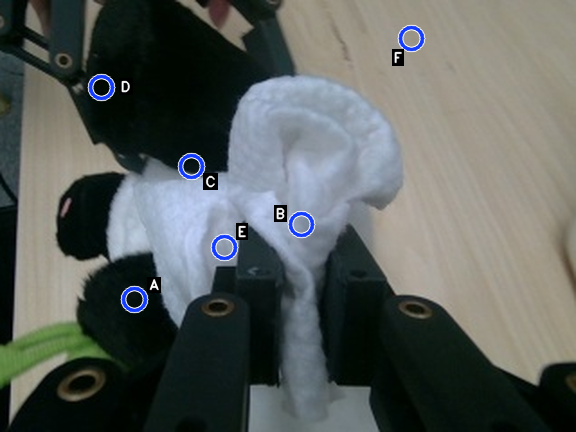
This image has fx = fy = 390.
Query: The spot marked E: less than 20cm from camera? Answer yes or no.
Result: Yes
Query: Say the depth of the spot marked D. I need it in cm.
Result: 13
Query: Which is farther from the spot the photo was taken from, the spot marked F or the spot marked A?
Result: spot marked F
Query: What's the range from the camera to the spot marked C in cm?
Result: 14
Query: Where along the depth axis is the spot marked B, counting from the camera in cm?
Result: 9
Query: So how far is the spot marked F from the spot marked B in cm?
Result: 32
